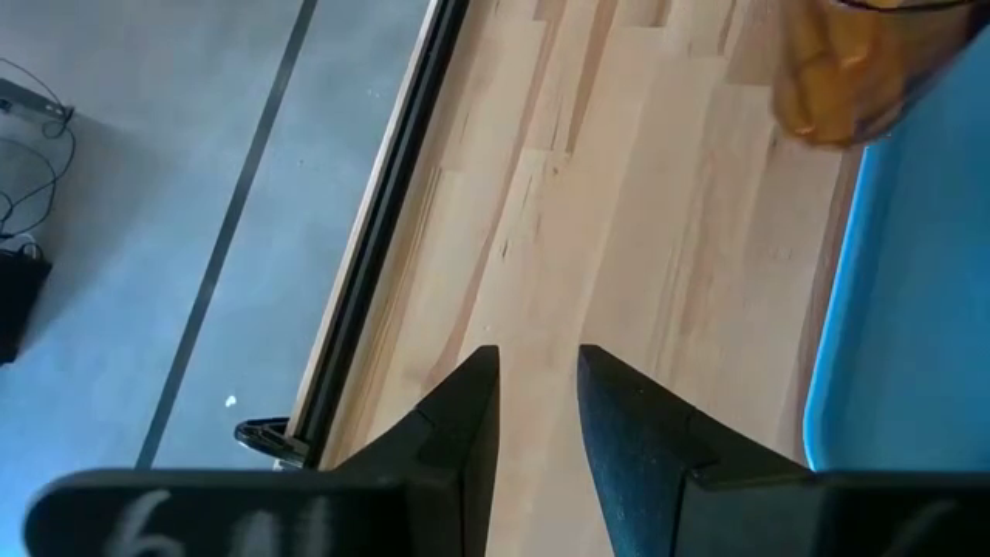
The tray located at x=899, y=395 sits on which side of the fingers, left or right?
right
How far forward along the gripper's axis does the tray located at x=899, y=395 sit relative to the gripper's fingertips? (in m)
0.151
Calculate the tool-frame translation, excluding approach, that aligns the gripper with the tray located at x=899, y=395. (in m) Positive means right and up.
[0.221, -0.103]
